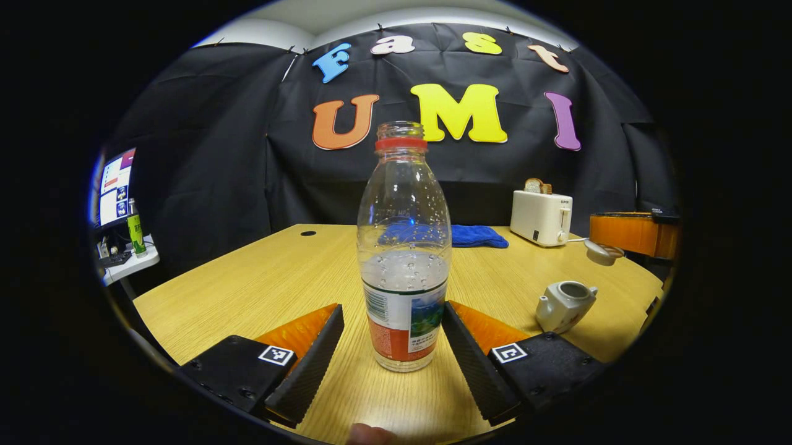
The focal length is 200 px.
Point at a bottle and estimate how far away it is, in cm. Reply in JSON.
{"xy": [403, 214], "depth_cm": 9.9}
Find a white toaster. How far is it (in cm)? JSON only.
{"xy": [540, 211], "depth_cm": 40.8}
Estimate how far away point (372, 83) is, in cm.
59.7
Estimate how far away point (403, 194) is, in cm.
10.0
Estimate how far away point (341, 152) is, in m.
0.653
